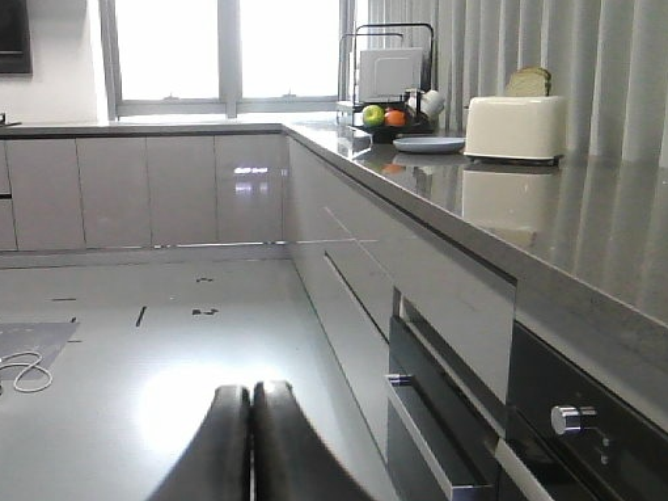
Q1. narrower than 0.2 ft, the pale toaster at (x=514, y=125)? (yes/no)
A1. no

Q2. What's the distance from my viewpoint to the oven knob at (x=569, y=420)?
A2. 2.3 ft

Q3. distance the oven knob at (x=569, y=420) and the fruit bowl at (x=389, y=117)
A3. 5.5 ft

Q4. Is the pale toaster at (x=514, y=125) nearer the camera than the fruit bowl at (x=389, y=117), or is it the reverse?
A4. the pale toaster

